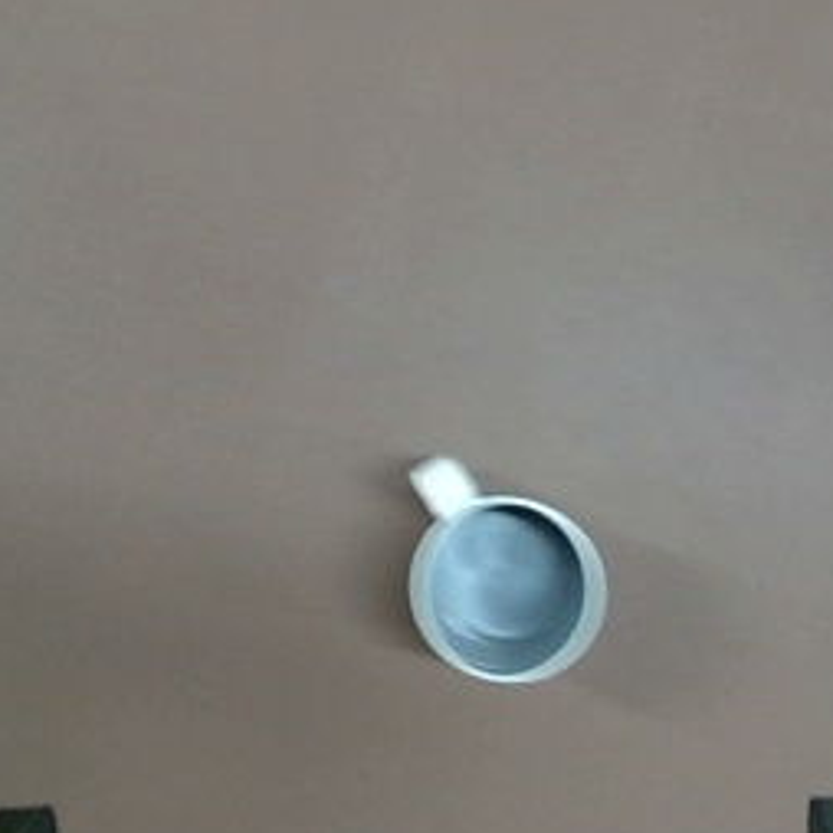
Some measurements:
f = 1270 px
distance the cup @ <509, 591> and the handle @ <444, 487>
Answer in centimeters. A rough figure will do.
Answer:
6 centimeters
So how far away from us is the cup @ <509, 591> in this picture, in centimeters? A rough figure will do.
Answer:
65 centimeters
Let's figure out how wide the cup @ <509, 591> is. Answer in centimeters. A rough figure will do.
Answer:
9 centimeters
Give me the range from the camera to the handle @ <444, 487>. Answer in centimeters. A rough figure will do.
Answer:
65 centimeters
